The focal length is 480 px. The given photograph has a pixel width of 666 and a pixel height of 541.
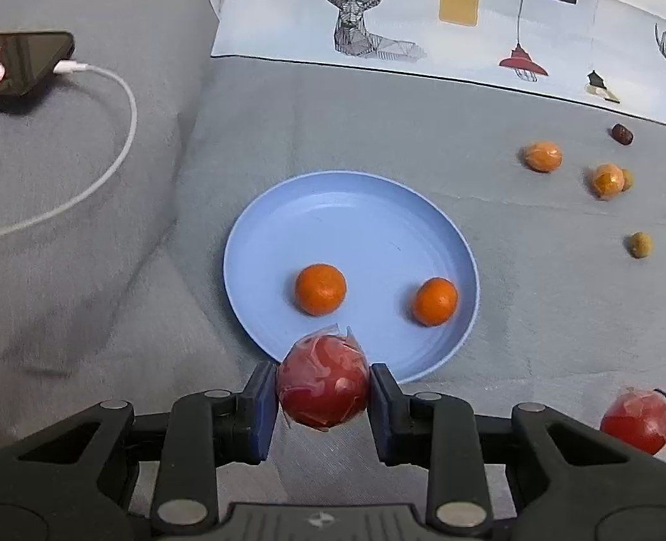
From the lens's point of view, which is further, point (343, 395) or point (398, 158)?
point (398, 158)

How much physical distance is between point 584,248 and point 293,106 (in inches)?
13.49

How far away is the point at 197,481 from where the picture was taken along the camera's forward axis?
6.9cm

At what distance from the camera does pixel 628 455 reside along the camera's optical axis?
0.232 ft

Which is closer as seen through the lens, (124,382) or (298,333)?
(124,382)

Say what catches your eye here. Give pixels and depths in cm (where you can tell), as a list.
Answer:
- grey pillow (19, 229)
- white charging cable (110, 171)
- blue plate (371, 210): 41.4 cm
- small olive-green fruit (627, 179): 47.9 cm
- grey bedspread (561, 293): 39.8 cm

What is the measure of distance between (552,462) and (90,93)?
31.6 cm

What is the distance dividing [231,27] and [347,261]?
385mm

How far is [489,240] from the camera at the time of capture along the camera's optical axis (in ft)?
1.389

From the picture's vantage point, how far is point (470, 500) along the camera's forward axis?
0.064 meters

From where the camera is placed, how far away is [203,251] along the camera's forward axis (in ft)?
1.230

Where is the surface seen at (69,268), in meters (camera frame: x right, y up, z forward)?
(-0.141, 0.001, 0.226)

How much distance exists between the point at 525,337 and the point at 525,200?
16.2cm

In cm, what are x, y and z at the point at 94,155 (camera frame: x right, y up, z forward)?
(-14.2, 6.8, 25.1)

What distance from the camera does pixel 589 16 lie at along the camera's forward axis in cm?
59.0

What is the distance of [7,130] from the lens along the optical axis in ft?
0.754

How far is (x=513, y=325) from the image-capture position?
37.4 cm

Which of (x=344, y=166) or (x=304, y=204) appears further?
(x=344, y=166)
